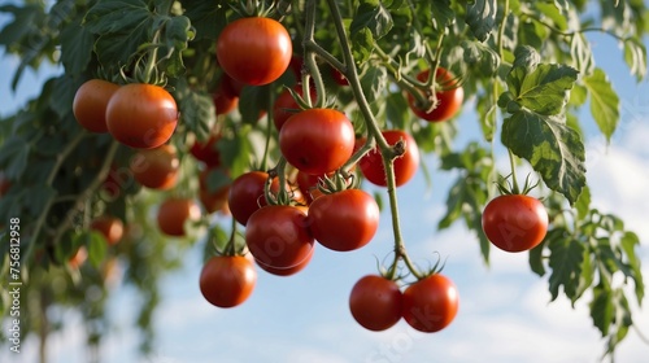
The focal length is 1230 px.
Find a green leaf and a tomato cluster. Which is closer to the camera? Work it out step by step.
Green leaf: pixel (548, 149), depth ≈ 101.5 cm
Tomato cluster: pixel (406, 304), depth ≈ 112.8 cm
Comparison: 101.5 < 112.8
Answer: green leaf
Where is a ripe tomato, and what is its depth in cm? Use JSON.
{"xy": [255, 49], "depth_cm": 101.7}
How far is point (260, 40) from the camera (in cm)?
101.8
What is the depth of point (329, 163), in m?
1.022
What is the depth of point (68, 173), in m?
1.556
